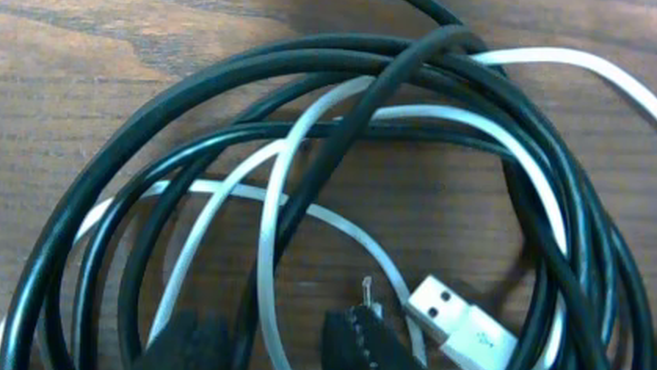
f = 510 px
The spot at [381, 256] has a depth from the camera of 0.13 m.
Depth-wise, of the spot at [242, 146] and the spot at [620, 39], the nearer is the spot at [242, 146].
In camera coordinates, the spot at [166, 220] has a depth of 0.13 m.
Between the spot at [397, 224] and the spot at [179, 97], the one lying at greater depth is the spot at [397, 224].
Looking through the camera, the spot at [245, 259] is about 0.13 m away.
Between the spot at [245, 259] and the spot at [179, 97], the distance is 0.04 m.
